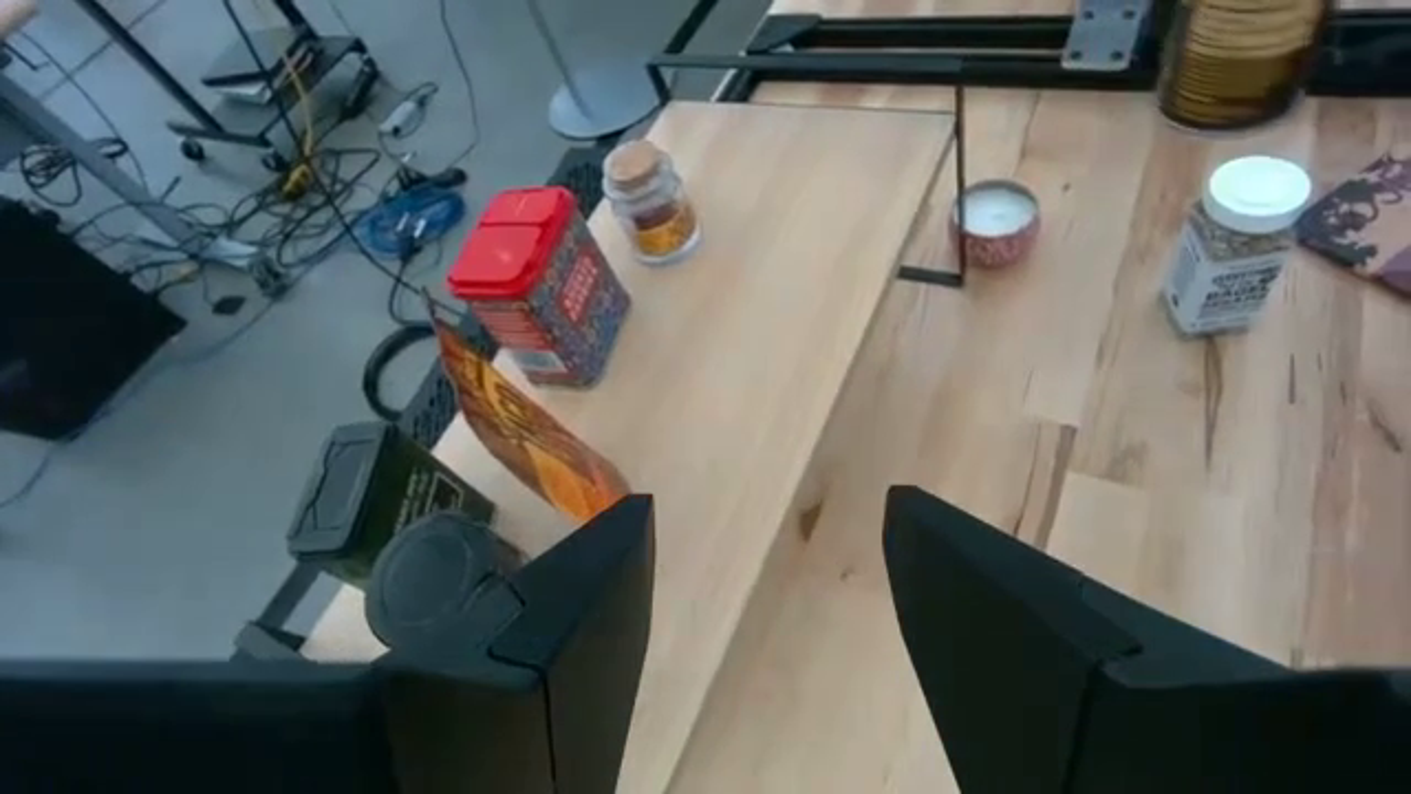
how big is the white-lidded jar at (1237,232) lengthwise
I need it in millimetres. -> 107 mm
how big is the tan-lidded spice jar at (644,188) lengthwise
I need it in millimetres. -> 66 mm
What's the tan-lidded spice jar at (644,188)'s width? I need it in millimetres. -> 38 mm
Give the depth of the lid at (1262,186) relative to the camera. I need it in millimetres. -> 370 mm
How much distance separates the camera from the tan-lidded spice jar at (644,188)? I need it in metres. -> 0.371 m
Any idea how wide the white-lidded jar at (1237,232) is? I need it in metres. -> 0.057 m
